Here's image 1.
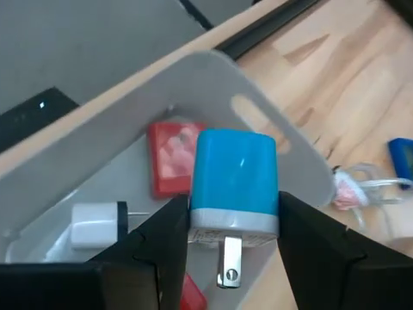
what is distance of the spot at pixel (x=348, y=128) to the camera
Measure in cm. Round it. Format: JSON {"estimate_cm": 34}
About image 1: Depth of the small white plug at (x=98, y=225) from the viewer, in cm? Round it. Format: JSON {"estimate_cm": 18}
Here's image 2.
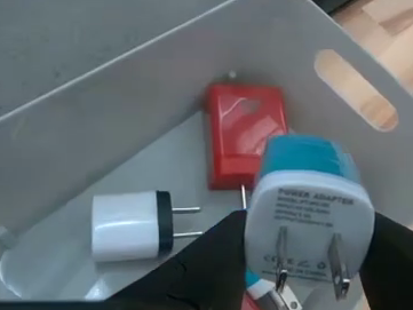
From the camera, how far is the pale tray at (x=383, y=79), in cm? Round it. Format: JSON {"estimate_cm": 19}
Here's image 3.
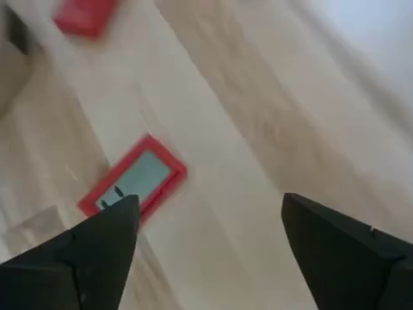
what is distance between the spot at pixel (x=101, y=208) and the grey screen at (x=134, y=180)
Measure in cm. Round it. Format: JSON {"estimate_cm": 3}
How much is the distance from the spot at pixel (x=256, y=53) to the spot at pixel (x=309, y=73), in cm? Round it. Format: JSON {"estimate_cm": 4}
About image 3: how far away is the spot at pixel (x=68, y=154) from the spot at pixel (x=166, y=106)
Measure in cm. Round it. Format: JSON {"estimate_cm": 8}
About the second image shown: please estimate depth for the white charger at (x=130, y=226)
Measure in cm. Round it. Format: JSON {"estimate_cm": 18}
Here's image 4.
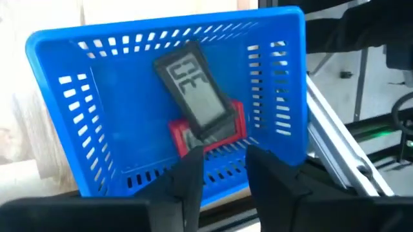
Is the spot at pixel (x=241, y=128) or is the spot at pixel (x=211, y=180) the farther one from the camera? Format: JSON {"estimate": "spot at pixel (x=241, y=128)"}
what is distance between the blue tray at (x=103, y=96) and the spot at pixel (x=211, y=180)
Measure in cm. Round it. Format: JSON {"estimate_cm": 10}
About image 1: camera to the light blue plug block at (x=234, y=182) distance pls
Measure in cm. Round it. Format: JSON {"estimate_cm": 9}
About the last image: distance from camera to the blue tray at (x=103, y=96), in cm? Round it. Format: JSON {"estimate_cm": 16}
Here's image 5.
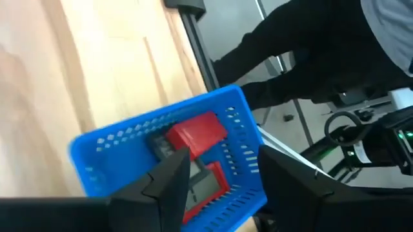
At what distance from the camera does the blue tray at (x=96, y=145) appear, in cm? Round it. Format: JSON {"estimate_cm": 15}
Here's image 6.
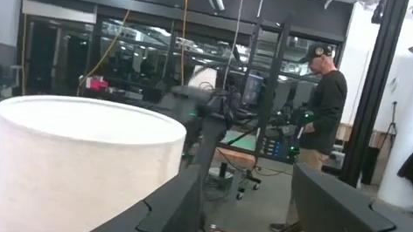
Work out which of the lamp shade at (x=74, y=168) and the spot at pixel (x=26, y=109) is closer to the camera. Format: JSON {"estimate": "lamp shade at (x=74, y=168)"}
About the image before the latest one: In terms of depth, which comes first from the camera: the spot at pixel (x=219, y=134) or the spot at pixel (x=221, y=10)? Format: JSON {"estimate": "spot at pixel (x=219, y=134)"}
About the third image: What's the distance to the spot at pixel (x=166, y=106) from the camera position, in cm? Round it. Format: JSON {"estimate_cm": 20}
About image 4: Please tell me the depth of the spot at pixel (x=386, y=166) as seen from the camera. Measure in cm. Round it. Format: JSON {"estimate_cm": 29}
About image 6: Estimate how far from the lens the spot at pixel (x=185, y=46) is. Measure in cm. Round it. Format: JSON {"estimate_cm": 463}
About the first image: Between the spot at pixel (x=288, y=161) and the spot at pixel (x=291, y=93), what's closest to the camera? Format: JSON {"estimate": "spot at pixel (x=288, y=161)"}
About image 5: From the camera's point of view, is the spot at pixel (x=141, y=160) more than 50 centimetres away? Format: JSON {"estimate": false}
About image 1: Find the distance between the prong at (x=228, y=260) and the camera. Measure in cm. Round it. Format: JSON {"estimate_cm": 9}
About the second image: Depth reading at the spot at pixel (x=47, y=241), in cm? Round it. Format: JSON {"estimate_cm": 20}
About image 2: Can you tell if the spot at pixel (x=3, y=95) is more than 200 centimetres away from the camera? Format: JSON {"estimate": false}
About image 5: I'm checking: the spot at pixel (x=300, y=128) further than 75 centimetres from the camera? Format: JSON {"estimate": true}
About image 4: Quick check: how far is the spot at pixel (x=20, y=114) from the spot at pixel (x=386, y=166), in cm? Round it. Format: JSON {"estimate_cm": 41}
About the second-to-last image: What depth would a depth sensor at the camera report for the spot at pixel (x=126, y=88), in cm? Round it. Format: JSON {"estimate_cm": 21}
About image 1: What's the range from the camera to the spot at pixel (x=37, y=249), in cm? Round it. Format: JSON {"estimate_cm": 19}
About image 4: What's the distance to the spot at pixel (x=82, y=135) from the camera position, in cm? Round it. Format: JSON {"estimate_cm": 12}
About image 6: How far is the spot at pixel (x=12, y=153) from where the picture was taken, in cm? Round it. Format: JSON {"estimate_cm": 21}
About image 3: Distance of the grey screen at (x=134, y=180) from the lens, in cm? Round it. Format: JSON {"estimate_cm": 18}
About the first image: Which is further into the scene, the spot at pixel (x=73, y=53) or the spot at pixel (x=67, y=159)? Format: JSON {"estimate": "spot at pixel (x=73, y=53)"}
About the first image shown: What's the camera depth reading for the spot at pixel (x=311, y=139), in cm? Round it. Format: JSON {"estimate_cm": 31}
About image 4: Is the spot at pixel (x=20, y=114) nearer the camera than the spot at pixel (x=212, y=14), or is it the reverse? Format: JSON {"estimate": "spot at pixel (x=212, y=14)"}
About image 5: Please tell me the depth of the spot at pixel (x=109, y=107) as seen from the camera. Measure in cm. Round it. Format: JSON {"estimate_cm": 20}
